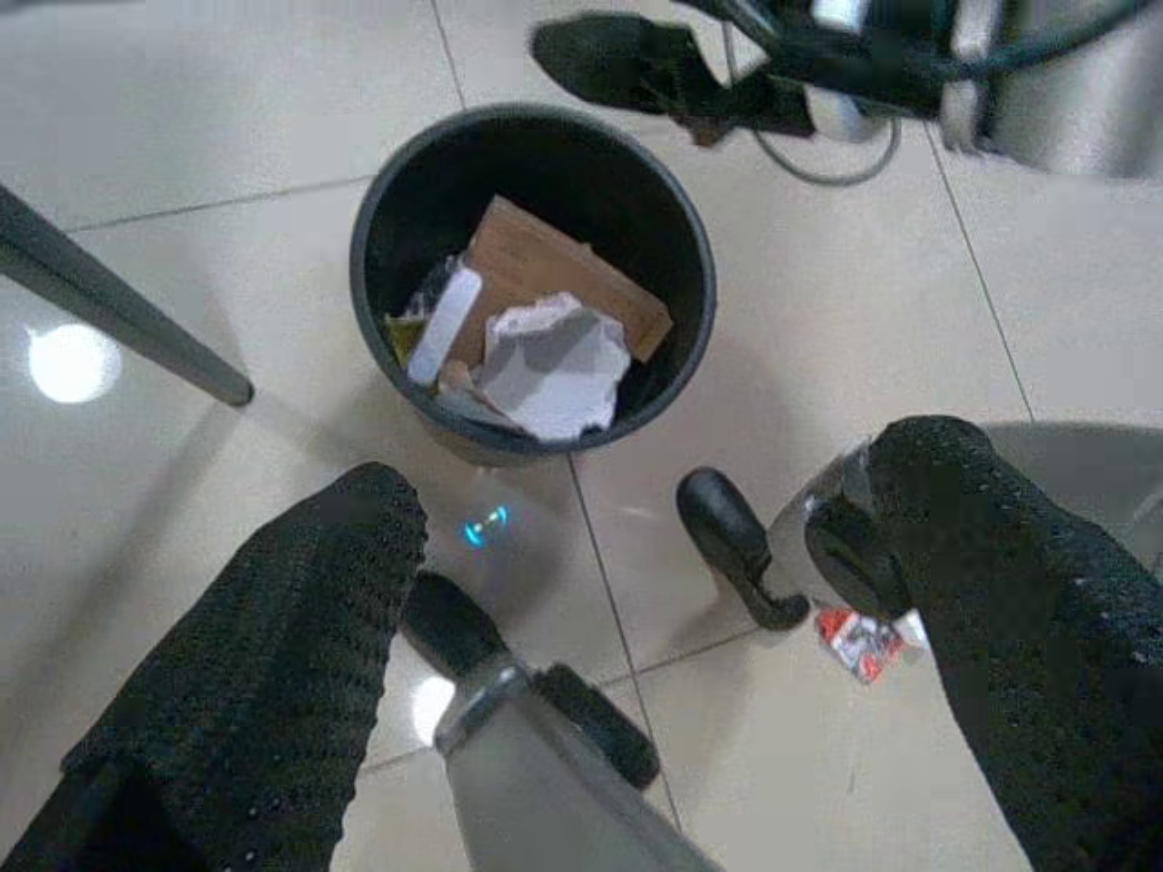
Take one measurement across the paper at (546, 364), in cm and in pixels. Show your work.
Actual span: about 10.6 cm
Edges: (486, 346), (617, 385)
Span in pixels = sqrt((617 - 486)^2 + (385 - 346)^2) = 137 px
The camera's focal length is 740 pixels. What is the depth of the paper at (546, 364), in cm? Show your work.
Distance from the camera = focal length * actual span / span in pixels = 740 * 10.6 / 137 = 57.3 cm
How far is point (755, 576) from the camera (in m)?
0.665
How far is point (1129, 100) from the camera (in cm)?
19.1
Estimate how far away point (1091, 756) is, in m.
0.061
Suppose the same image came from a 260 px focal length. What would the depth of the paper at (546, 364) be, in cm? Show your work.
Distance from the camera = focal length * actual span / span in pixels = 260 * 10.6 / 137 = 20.1 cm
